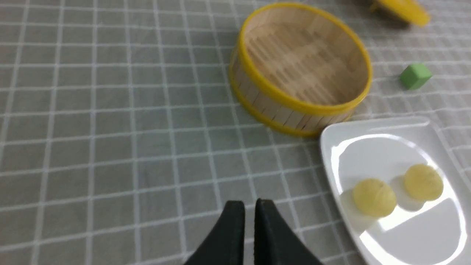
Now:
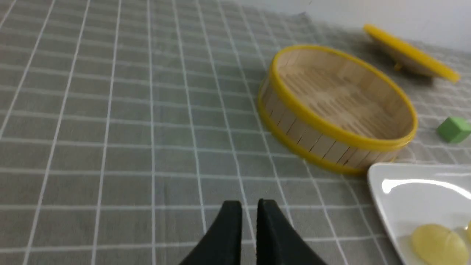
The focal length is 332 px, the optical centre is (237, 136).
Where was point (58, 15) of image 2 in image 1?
out of view
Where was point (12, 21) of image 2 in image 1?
out of view
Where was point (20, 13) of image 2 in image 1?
out of view
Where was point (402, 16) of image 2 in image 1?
out of view
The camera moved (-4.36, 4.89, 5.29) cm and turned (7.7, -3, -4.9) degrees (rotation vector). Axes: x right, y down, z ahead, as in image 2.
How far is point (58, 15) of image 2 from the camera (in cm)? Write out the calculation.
Same point in image 1: out of view, so can't triangulate
Depth ≈ 50.7 cm
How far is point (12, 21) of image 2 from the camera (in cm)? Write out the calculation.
Same point in image 1: out of view, so can't triangulate
Depth ≈ 46.3 cm
